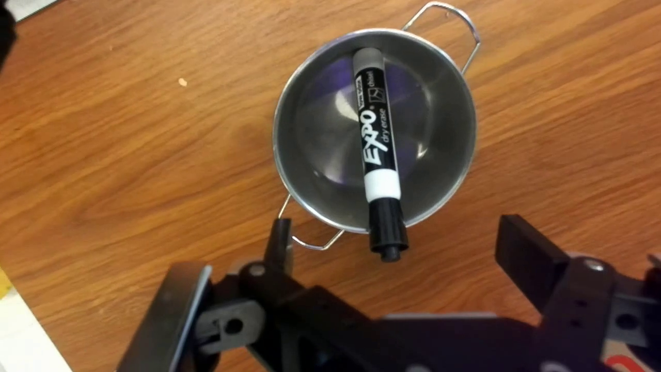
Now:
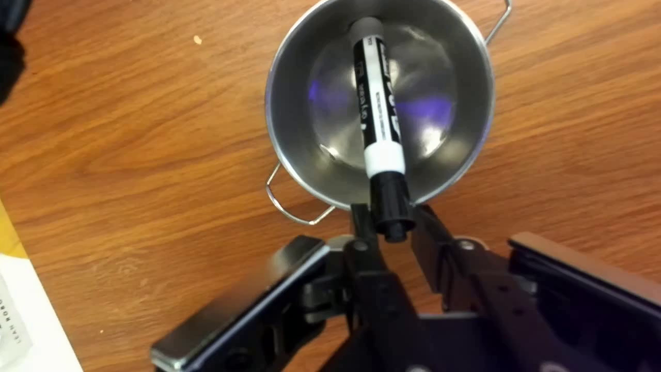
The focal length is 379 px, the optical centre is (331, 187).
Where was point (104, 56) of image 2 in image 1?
[88, 106]
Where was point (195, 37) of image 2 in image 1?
[180, 80]
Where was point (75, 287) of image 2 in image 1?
[83, 331]
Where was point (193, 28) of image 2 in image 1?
[177, 72]
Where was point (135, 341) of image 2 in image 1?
out of view
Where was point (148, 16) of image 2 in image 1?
[130, 64]
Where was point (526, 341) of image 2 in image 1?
on the gripper
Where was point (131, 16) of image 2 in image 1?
[113, 65]
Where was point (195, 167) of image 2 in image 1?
[193, 202]
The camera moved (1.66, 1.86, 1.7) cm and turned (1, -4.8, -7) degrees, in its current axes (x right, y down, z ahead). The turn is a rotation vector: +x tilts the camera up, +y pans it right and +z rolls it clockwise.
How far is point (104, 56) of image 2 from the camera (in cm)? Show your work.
Same point in image 1: (88, 106)
Lens distortion: small
Corrected for the turn = (88, 106) rotated by (-1, 4.8, 7) degrees = (142, 91)
Disparity in x = 142 - 104 = 38 px
Pixels from centre = 142 - 331 = -189 px
Depth = (focal length * move right - pixels from centre * move ahead) / disparity = (379 * 1.66 - (-189) * 1.7) / 38 = (629.14 - (-321.3)) / 38 = 950.44 / 38 = 25.0 cm
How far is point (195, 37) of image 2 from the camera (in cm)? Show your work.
Same point in image 1: (180, 80)
Lens distortion: small
Corrected for the turn = (180, 80) rotated by (-1, 4.8, 7) degrees = (229, 75)
Disparity in y = 75 - 37 = 38 px
Pixels from centre = 75 - 187 = -112 px
Depth = (focal length * move down - pixels from centre * move ahead) / disparity = (379 * 1.86 - (-112) * 1.7) / 38 = (704.94 - (-190.4)) / 38 = 895.34 / 38 = 23.6 cm
